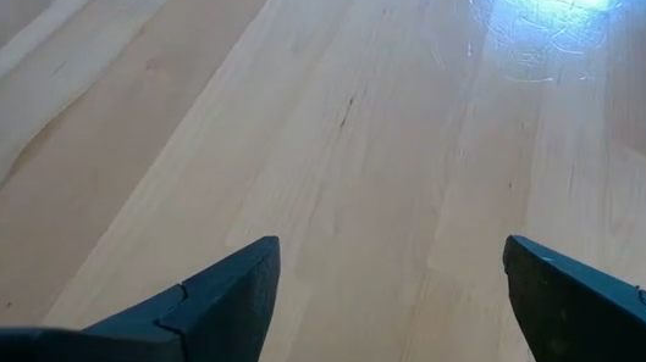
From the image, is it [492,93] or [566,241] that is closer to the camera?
[566,241]

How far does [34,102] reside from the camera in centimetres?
19.1

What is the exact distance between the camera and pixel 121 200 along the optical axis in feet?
0.587

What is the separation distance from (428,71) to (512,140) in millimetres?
69

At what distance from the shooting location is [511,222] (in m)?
0.215

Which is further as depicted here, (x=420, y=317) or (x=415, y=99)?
(x=415, y=99)

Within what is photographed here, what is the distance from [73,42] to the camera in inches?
8.23

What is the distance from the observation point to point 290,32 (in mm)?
242

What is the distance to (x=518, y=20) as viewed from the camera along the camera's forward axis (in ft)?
0.951

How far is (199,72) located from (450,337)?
185 mm

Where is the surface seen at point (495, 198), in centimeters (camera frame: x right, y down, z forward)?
(9.8, 1.0, 22.0)

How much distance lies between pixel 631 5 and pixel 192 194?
15.34 inches

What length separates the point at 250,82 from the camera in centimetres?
22.0

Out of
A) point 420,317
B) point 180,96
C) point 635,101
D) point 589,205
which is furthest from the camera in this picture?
point 635,101

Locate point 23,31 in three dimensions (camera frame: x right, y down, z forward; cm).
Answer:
(-14.9, -7.5, 20.6)

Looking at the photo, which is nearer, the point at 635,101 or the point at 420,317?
the point at 420,317

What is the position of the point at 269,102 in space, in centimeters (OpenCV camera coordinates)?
(-2.9, -4.2, 21.7)

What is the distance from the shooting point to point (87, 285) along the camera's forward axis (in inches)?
6.36

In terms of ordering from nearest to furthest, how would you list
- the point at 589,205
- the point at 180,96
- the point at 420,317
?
1. the point at 420,317
2. the point at 180,96
3. the point at 589,205

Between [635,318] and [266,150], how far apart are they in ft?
0.549

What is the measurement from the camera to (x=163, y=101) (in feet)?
0.670

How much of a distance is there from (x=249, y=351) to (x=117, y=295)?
0.101 meters

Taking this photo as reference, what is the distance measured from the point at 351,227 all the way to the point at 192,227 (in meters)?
0.074
